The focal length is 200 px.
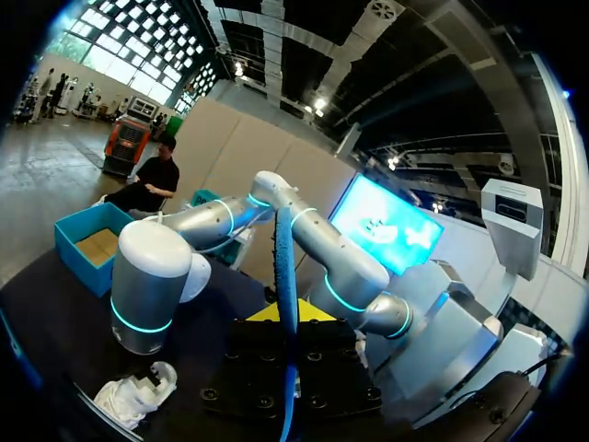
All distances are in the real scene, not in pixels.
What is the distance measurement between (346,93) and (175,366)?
6101 millimetres

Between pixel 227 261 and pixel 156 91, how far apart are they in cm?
598.4

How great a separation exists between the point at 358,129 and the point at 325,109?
1341 mm

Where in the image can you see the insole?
(286, 276)

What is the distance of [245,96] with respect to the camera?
5.815 meters

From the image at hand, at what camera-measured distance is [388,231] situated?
1720 mm

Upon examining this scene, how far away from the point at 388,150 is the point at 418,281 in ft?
21.502

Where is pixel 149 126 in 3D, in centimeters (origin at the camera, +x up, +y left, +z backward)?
(181.5, 263.0, -249.5)

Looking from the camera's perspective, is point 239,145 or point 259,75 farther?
point 259,75

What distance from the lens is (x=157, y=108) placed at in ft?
8.018

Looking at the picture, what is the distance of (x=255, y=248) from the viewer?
225.0cm

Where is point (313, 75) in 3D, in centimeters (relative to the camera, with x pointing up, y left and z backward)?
(417.9, -56.4, -419.8)

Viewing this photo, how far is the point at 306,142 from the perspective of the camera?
209.2 centimetres

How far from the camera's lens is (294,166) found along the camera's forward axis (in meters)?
2.137

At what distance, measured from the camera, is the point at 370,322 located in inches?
15.81

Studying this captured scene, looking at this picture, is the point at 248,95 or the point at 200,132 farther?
the point at 248,95

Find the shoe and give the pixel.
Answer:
(133,398)

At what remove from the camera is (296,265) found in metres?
2.345
